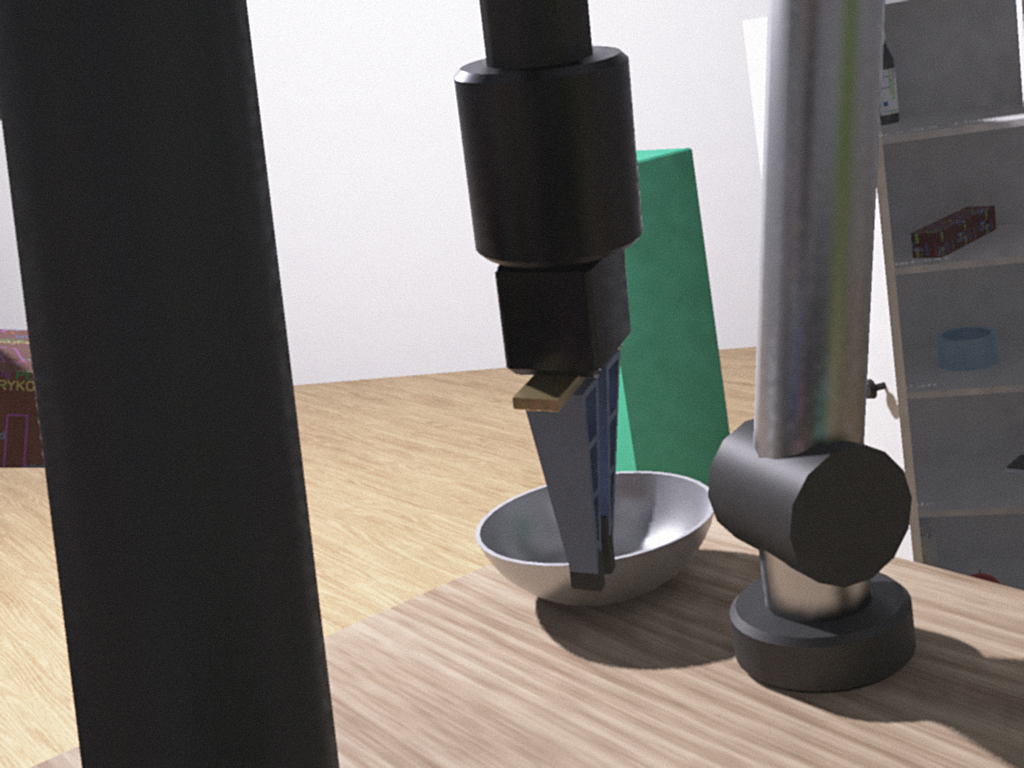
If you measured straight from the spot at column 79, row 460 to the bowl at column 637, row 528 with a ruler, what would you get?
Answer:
I'd say 31.2 in.
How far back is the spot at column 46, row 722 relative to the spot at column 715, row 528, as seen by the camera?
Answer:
About 51.5 in.
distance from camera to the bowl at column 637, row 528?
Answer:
38.6 in, roughly.
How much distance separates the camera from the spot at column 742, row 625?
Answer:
It's roughly 30.0 in from the lens.
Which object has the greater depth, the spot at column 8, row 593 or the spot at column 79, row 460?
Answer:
That would be the spot at column 8, row 593.
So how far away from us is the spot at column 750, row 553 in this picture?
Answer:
Roughly 37.0 in.
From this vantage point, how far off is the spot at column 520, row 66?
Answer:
Approximately 20.1 in.
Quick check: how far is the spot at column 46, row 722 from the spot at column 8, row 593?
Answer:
Looks like 29.9 in.
